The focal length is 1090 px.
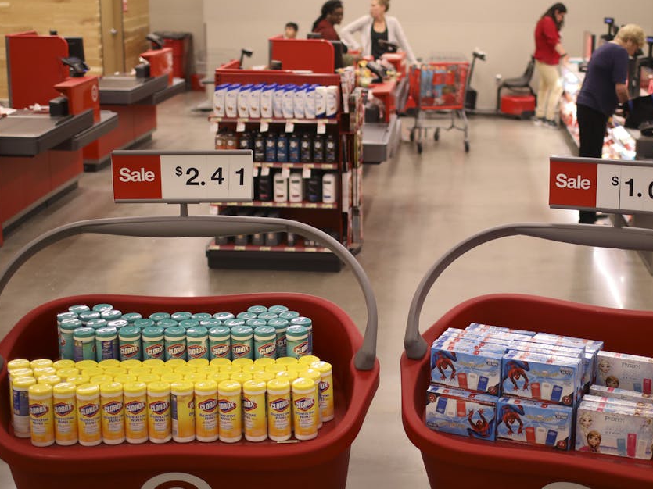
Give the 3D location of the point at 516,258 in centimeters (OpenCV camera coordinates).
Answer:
(148, 11, 844)

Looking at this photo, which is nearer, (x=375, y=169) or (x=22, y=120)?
(x=22, y=120)

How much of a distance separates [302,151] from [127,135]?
5441mm

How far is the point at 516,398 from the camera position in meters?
4.11

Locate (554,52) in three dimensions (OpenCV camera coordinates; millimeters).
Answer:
(3120, -2625, 14753)

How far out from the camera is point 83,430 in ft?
13.4

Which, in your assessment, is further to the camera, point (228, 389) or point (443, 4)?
point (443, 4)

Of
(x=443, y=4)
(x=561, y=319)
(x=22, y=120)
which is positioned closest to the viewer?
(x=561, y=319)

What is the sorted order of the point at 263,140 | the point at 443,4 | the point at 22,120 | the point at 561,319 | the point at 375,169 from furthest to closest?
the point at 443,4 > the point at 375,169 > the point at 22,120 > the point at 263,140 > the point at 561,319

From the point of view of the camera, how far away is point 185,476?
405cm

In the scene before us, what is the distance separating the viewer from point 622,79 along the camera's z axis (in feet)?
29.5

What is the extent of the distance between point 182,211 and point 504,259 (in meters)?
4.12

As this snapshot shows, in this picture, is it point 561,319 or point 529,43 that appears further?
point 529,43

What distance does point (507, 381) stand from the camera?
4.13 m

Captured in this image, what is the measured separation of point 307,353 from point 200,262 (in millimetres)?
3977

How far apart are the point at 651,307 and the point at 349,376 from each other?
3.44 meters

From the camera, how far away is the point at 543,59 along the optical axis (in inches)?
582

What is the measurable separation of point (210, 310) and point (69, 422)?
1.02m

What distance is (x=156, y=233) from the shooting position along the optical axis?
165 inches

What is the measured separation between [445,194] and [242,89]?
321 centimetres

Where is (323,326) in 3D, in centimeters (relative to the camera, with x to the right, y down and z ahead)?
(-1, 36, 476)

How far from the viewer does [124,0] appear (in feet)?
58.1

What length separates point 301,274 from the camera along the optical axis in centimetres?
810
